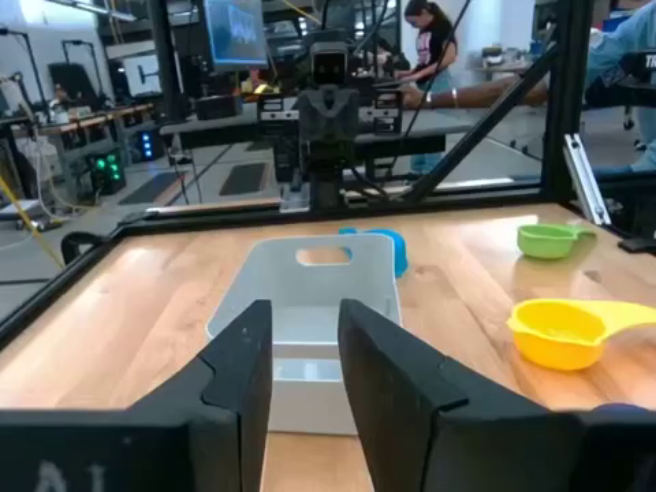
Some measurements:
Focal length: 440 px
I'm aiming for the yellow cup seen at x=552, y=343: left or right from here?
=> right
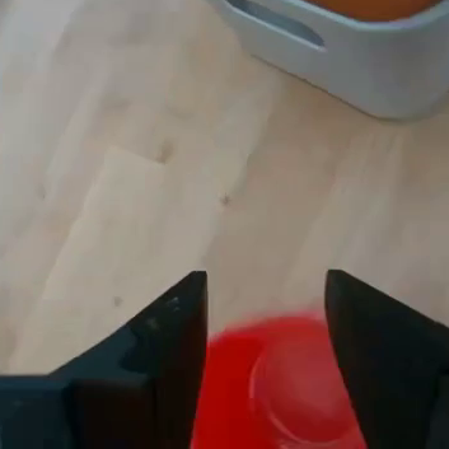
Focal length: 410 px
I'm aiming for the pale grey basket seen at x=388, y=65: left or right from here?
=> right
